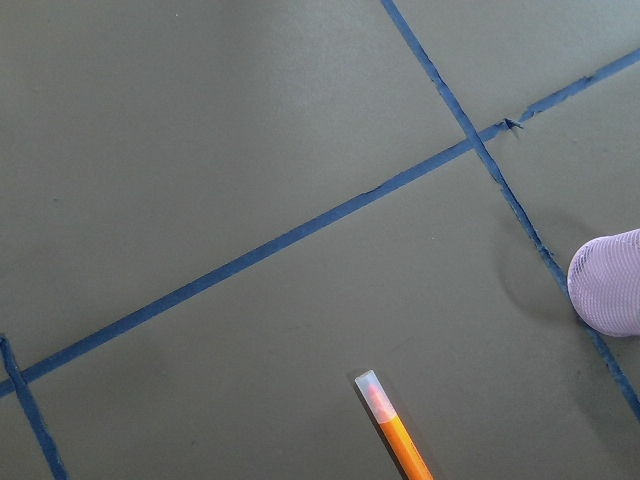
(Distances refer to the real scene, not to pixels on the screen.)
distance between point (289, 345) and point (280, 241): 8.0 cm
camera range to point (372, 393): 34.9 cm
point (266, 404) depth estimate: 34.3 cm
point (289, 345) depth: 35.2 cm
